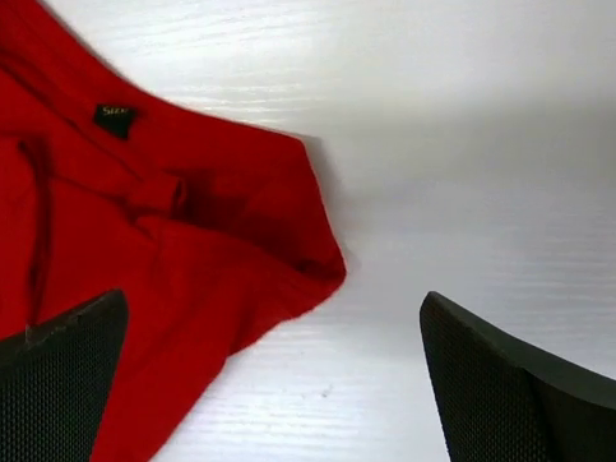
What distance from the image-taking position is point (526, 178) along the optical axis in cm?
19.5

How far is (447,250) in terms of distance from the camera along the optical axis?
0.676ft

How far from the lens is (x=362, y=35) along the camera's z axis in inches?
7.70

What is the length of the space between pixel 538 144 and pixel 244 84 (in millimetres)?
119

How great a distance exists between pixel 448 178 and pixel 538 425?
0.133 m

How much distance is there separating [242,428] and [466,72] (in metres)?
0.186

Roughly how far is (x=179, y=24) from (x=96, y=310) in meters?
0.135

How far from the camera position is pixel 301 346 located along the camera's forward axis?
0.739ft

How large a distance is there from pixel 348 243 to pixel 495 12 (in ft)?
0.340

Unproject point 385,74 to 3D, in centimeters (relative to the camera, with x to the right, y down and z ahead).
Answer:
(3.0, -6.1, 19.7)

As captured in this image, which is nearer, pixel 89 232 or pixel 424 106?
pixel 424 106

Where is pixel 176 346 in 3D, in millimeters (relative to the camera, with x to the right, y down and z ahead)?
(-59, 52, 223)

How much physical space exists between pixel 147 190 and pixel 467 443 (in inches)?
6.29

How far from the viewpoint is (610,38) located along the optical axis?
18.1 centimetres

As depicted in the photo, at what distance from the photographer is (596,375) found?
8.7cm

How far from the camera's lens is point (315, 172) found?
20.9 cm

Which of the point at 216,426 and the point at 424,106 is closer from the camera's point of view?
the point at 424,106

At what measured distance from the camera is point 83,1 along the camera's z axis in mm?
213

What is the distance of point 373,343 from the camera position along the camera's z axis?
0.219m

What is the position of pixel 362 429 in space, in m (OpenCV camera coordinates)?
(0.025, 0.091, 0.228)
